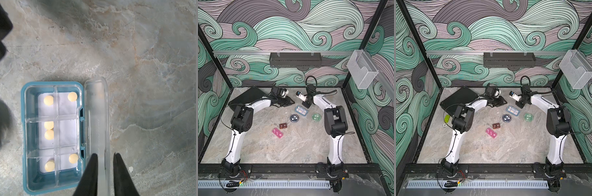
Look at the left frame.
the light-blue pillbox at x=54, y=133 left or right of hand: left
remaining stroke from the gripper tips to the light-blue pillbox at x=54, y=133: 47mm
